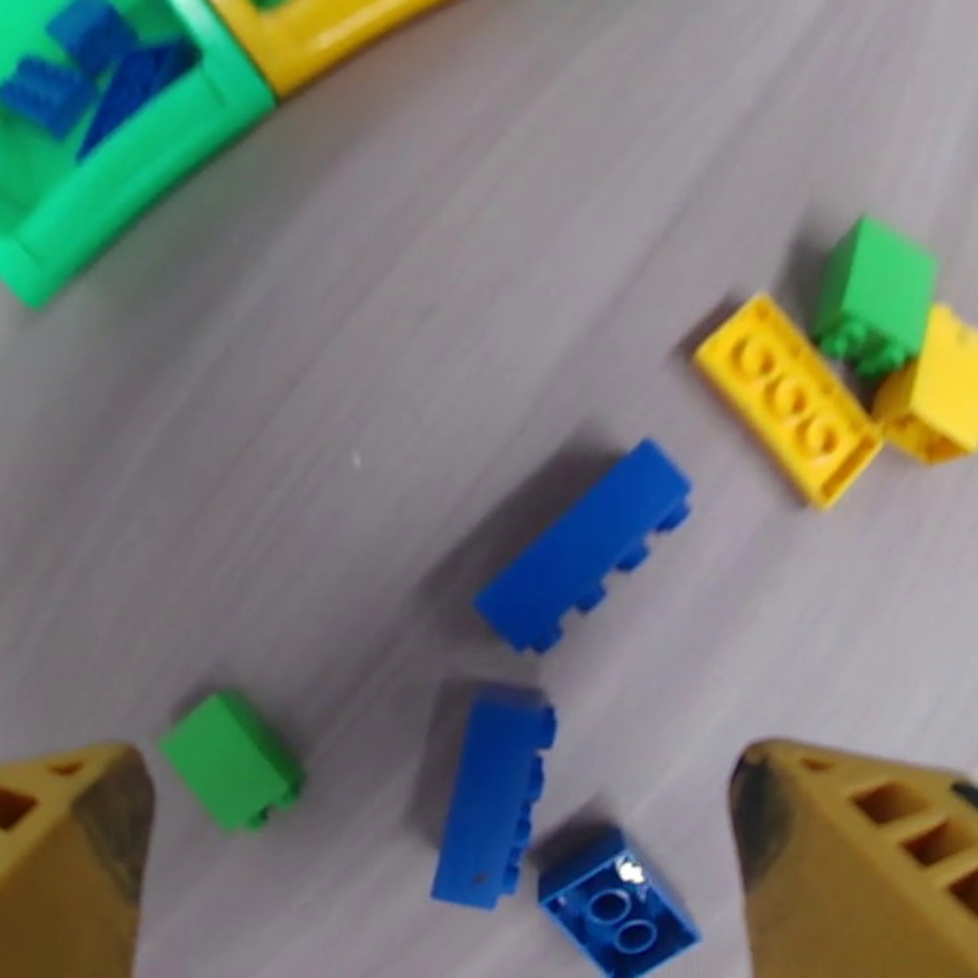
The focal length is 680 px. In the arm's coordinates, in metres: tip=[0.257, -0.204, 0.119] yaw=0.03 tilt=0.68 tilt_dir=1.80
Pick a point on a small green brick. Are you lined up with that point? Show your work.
Small green brick: at (230, 760)
Where the gripper would land if lowered vertically: (482, 707)
Gap right in the image: about -0.080 m
Gap up in the image: about -0.025 m
Image right, in the arm's axes = (cos(yaw), sin(yaw)) = (cos(0.03), sin(0.03)) = (1.000, 0.030)
Image up, in the arm's axes = (-sin(yaw), cos(yaw)) = (-0.030, 1.000)
Move = gap right * image right + gap up * image up = -0.080 * (1.000, 0.030) + (-0.025) * (-0.030, 1.000) = (-0.079, -0.027) m
Goal = tip + move = (0.257, -0.204) + (-0.079, -0.027) = (0.178, -0.231) m
Distance to move = sqrt((-0.079)^2 + (-0.027)^2) = 0.083 m
Lined up (within 0.02 m)? 0.083 >= 0.02, so no
